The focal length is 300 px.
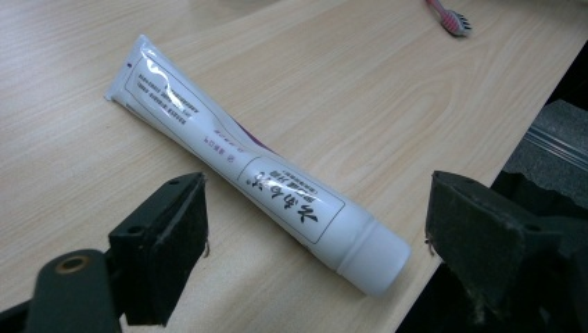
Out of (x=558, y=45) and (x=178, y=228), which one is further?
(x=558, y=45)

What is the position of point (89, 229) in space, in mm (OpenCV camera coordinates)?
(-96, 29, 140)

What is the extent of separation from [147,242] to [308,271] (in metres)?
0.087

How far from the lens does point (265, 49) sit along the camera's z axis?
0.235m

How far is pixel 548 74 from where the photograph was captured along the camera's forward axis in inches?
9.65

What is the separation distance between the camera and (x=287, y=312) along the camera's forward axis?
0.125 metres

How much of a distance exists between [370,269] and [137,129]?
15.0 cm

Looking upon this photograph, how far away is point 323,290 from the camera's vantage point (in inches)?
5.18

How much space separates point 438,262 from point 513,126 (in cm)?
12.6

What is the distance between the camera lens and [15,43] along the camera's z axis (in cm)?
21.8

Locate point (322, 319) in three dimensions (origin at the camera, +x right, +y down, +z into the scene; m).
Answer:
(0.012, 0.064, 0.125)

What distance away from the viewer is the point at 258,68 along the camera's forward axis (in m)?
0.220

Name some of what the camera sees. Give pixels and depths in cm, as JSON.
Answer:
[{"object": "tube", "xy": [255, 169], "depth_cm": 13.3}]

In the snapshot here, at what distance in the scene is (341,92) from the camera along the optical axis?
8.32 inches

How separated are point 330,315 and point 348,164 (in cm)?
8.2

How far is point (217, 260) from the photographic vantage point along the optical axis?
0.447 ft

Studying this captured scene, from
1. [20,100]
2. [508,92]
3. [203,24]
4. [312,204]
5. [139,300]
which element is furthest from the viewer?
[203,24]

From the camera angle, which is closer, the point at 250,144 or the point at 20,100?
the point at 250,144
